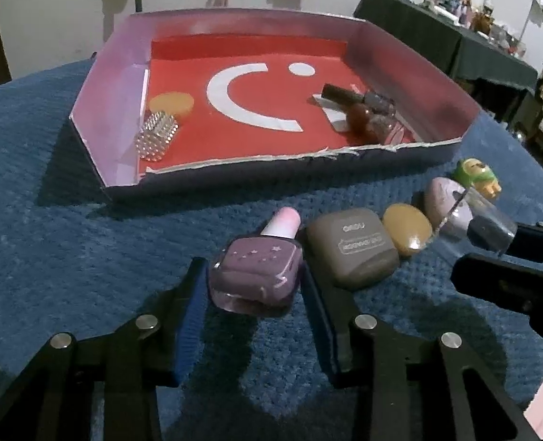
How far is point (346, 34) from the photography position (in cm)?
32.8

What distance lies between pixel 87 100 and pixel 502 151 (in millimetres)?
463

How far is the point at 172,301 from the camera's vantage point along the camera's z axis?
0.091 metres

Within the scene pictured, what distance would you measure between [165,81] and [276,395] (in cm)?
29.0

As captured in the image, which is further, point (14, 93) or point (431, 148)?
point (14, 93)

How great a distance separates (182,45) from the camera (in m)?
0.282

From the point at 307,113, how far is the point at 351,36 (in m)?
0.175

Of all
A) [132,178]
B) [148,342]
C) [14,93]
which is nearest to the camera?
[148,342]

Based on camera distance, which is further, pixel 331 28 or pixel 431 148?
pixel 331 28

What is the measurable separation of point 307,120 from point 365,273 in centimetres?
16.0

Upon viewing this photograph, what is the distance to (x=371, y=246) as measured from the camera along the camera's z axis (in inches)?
6.39

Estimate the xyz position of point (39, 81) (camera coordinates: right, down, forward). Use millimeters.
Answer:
(-293, -169, 253)

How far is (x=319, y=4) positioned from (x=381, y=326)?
1588mm

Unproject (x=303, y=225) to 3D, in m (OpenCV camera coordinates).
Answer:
(0.020, 0.003, 0.184)

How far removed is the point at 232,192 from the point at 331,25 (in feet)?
0.929

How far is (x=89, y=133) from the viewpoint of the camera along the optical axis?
135mm

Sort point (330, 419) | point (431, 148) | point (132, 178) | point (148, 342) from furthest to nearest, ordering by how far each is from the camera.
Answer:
1. point (431, 148)
2. point (132, 178)
3. point (330, 419)
4. point (148, 342)

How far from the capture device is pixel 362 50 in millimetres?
332

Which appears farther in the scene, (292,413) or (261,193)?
(261,193)

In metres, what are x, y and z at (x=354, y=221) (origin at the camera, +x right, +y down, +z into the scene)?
(0.049, 0.001, 0.170)

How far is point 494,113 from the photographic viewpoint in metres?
1.537

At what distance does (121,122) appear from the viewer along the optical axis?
0.707 feet

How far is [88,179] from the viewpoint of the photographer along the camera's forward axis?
179 mm
